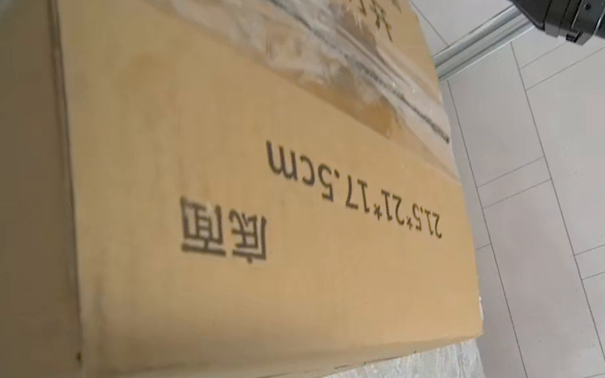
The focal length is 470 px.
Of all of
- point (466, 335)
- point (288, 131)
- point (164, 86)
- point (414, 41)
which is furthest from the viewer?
point (414, 41)

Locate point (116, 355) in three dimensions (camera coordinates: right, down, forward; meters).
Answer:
(-0.036, 0.032, 0.100)

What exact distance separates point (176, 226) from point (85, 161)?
21 mm

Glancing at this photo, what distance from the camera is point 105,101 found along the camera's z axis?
11.8cm

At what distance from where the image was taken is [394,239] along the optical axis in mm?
190

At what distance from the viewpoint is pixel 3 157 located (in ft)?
0.408

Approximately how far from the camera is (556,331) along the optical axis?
2.135 feet

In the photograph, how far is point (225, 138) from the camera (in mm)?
138

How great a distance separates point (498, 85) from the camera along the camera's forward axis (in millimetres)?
807

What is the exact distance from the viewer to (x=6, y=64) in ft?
0.417

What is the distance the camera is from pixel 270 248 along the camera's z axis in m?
0.137

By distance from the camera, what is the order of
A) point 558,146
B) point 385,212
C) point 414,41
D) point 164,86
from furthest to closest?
point 558,146 → point 414,41 → point 385,212 → point 164,86

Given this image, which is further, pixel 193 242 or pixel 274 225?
pixel 274 225

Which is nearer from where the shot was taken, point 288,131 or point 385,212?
point 288,131

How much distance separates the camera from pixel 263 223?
0.453ft

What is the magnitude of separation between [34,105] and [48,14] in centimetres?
1.7

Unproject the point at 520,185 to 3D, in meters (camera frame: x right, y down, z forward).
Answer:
(0.363, -0.008, 0.743)

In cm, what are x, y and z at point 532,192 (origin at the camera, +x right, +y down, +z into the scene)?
(37.8, 0.2, 72.7)

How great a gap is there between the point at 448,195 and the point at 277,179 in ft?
0.434

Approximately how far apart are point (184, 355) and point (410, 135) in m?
0.156

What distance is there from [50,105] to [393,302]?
0.386ft

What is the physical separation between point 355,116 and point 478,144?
2.249 feet
